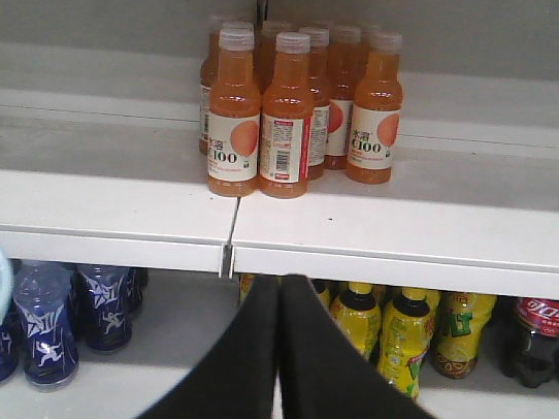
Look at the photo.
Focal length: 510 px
Prompt: Which lies at the greater depth: the spot at pixel 305,162 or the spot at pixel 144,81?
Response: spot at pixel 144,81

Prompt: Could you work out the distance between the spot at pixel 305,162 and the spot at pixel 144,81 in inches?
Response: 13.2

Prompt: Estimate the camera's range to the spot at pixel 33,217. Measure in inches.
Response: 22.0

Prompt: What distance separates the spot at pixel 167,403 from the camera in inches?
Response: 2.7

Prompt: Let me know the depth of the spot at pixel 99,220. Measure in inches.
Response: 22.2

Prompt: depth from camera for the spot at pixel 327,354
Measure in inches.
Response: 3.3

Prompt: If I'm looking through this camera, how far away is the spot at pixel 281,109 in inches?
Response: 23.2

